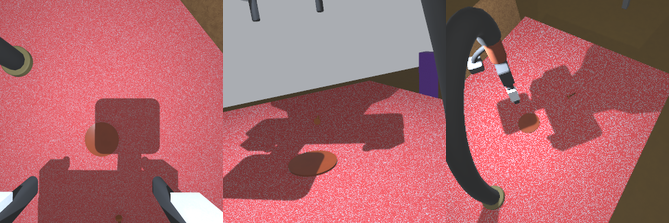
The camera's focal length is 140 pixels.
> What's the depth to the coaster seen at (101, 139)?
(1) 42.0 cm (2) 67.7 cm
(1)
> I want to know how far pixel (175, 180) is from the camera.
(1) 151.9 cm (2) 80.4 cm (3) 42.6 cm
(3)
> Depth to pixel (101, 136), please.
(1) 84.0 cm (2) 42.1 cm
(2)
> So how far away from us is pixel (125, 196) in this picture?
(1) 103.3 cm (2) 41.9 cm (3) 26.7 cm (4) 65.8 cm
(2)
> Can you tell how far pixel (65, 19) is from the camera?
(1) 125.4 cm (2) 74.0 cm (3) 25.8 cm (4) 43.6 cm
(4)
> Looking at this photo, what's the depth of pixel (17, 78)?
(1) 60.0 cm (2) 30.0 cm (3) 42.4 cm
(3)
